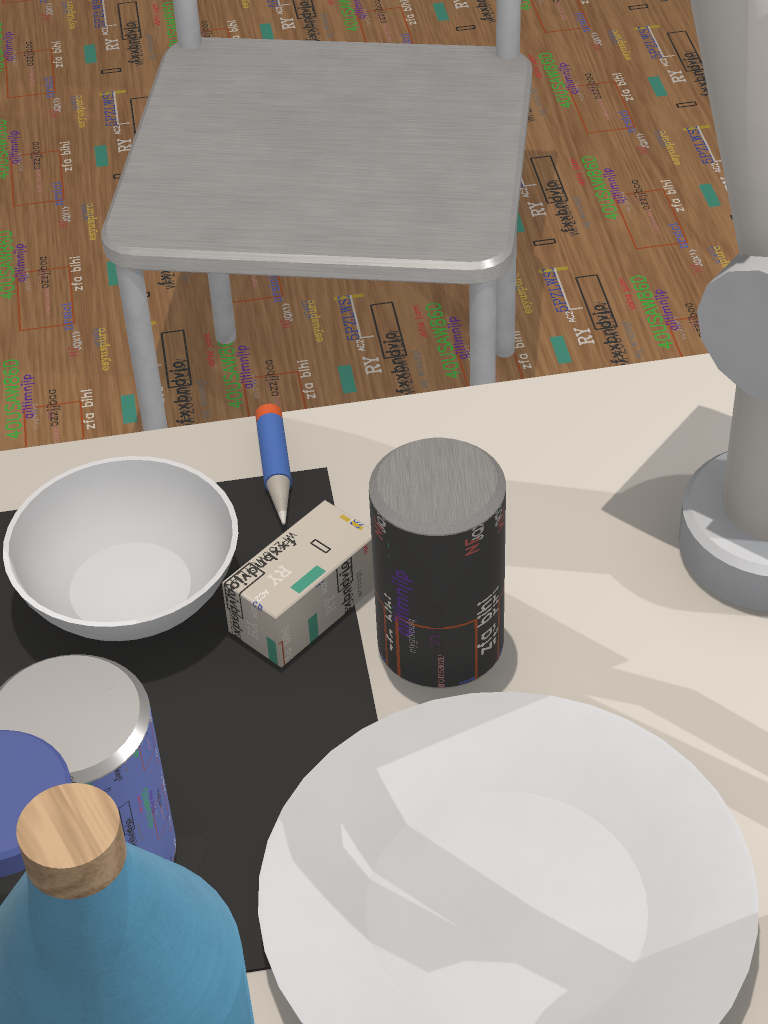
Prompt: What is the Euclidean distance between the marker at 274,456 and the point at 51,90? Round it. Don't use digits.
Response: Two hundred thirteen centimetres.

Prompt: Calculate the distance from the point at 64,282 to the can at 438,561. Round it. Don't use digits.
Response: One hundred ninety centimetres.

Prompt: Please give distance of the box at 300,583 from the bowl at 121,547. Round it. Don't use digits.
Response: Thirteen centimetres.

